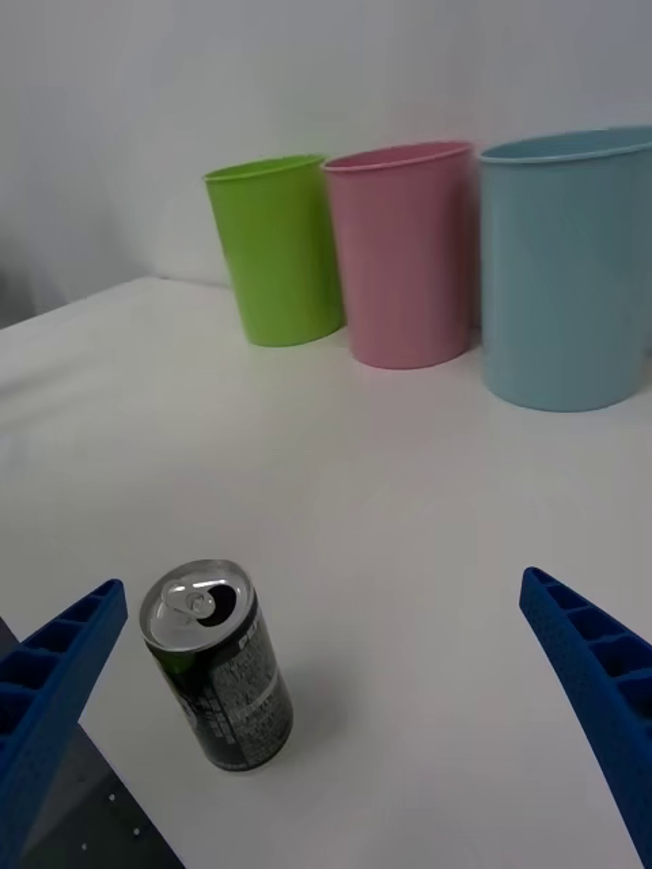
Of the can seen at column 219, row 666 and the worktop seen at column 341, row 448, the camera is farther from the worktop.
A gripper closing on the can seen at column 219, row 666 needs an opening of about 2 in.
